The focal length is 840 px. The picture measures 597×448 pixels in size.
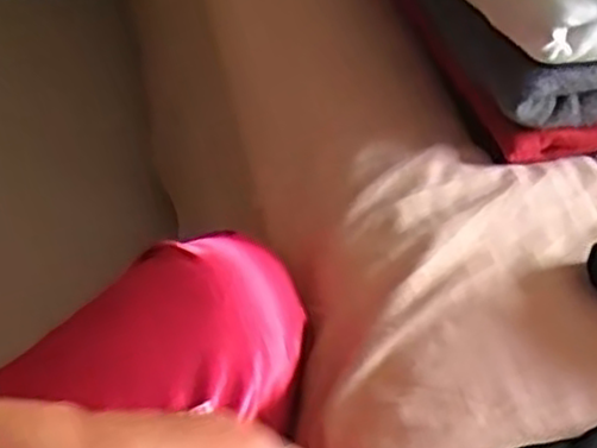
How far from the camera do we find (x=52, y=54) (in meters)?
1.68

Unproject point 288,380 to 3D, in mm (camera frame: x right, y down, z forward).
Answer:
(-7, 89, 500)

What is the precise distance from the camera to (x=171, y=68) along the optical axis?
166.0 cm

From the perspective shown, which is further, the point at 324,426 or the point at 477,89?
the point at 477,89

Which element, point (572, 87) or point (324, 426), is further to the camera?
point (572, 87)

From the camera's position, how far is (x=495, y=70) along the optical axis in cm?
55.9

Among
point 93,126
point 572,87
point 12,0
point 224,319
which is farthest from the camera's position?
point 93,126

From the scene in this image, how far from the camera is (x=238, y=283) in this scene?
19.58 inches

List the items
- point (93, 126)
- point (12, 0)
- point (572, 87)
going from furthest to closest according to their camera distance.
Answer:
1. point (93, 126)
2. point (12, 0)
3. point (572, 87)

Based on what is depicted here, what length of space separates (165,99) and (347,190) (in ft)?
3.95

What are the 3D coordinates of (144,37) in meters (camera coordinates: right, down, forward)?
(-0.307, -0.371, 1.631)

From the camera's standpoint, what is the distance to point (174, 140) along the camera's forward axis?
1785 mm

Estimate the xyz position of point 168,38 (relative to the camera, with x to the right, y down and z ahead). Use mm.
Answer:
(-258, -367, 1625)

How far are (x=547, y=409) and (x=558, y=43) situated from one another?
209mm

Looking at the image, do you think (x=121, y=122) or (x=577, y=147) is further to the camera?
(x=121, y=122)

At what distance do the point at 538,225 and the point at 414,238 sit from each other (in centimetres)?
8.2

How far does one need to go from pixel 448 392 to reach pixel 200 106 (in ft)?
4.25

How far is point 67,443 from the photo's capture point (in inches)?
13.78

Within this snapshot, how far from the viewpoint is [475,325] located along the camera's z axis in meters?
0.51

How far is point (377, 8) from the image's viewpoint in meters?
0.87

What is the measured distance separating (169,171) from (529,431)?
1.46m

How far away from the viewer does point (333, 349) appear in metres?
0.52

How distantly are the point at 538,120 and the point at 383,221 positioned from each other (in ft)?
0.41
